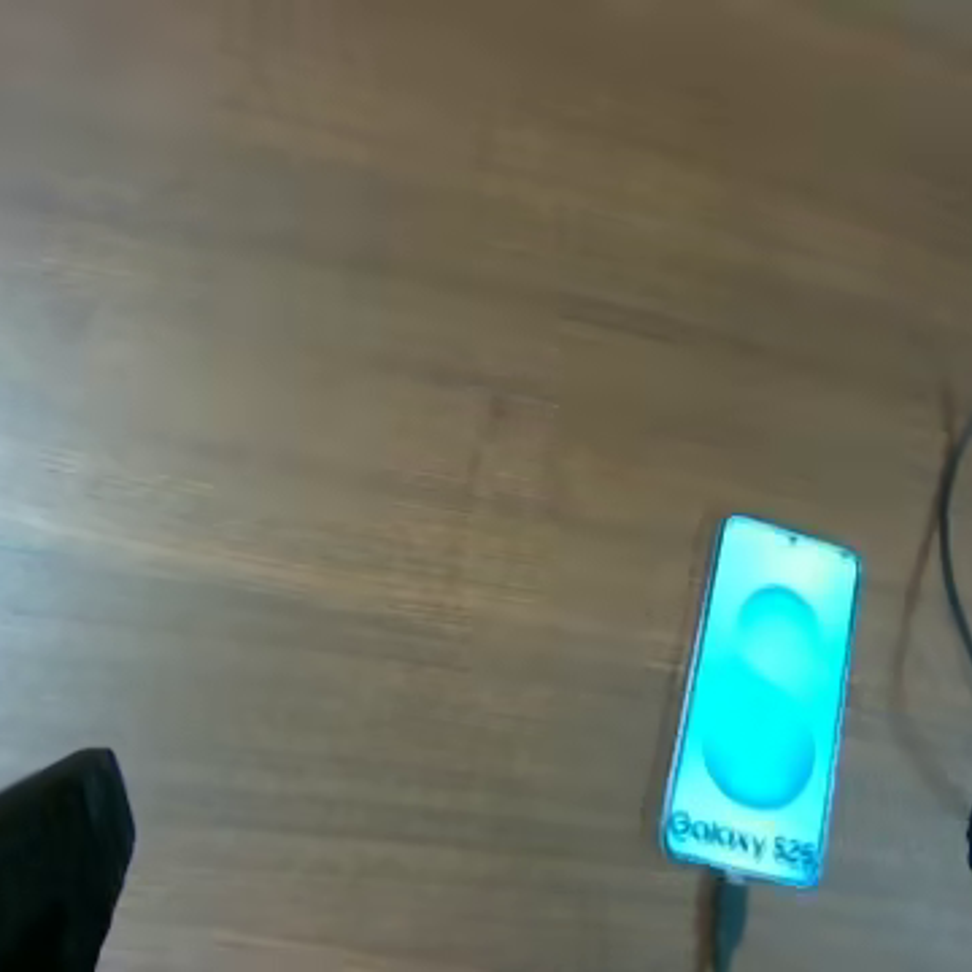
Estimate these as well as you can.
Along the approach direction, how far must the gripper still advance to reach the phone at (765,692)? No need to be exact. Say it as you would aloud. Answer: Twenty-two centimetres
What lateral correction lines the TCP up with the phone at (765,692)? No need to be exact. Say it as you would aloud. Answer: Right by nine centimetres
